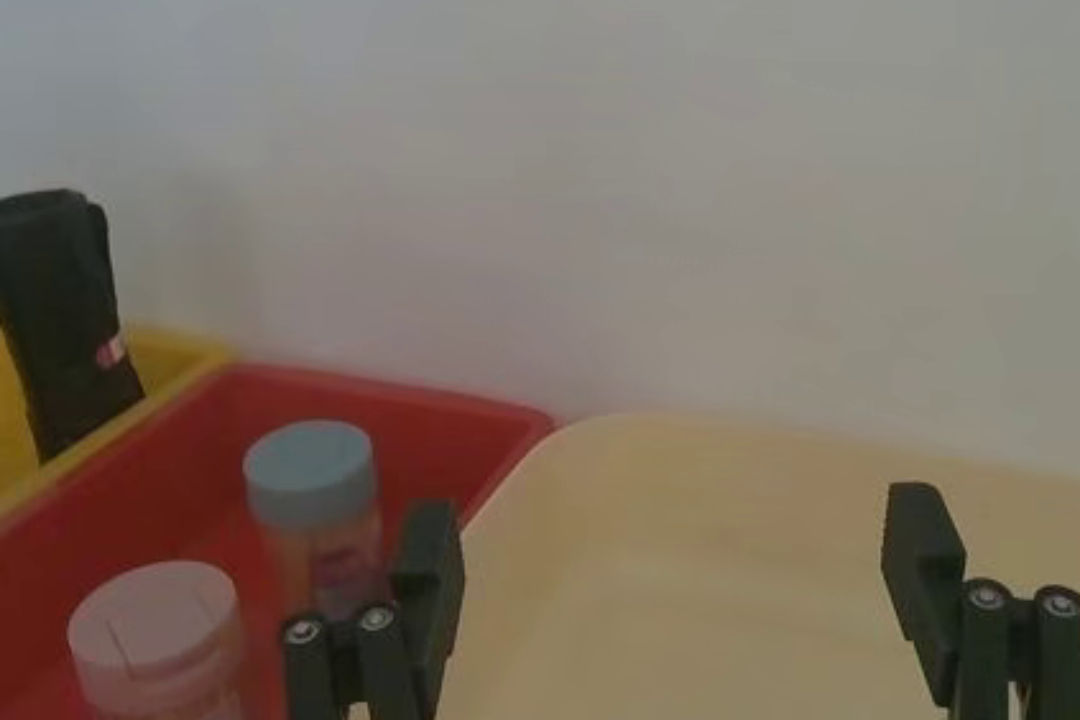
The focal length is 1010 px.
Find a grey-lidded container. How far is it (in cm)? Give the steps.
Position in the image: (312, 476)
Edge pixels: (261, 530), (379, 510)
Span in pixels = √((379 - 261)² + (530 - 510)²) = 120 px
True span ≈ 4.5 cm
Depth = focal length × true span / span in pixels = 1010 × 4.5 / 120 = 37.9 cm
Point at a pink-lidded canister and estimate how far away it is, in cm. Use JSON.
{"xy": [159, 642], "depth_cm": 30.1}
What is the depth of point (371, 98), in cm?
44.1
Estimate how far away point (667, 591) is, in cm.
43.8
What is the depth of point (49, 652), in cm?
39.6
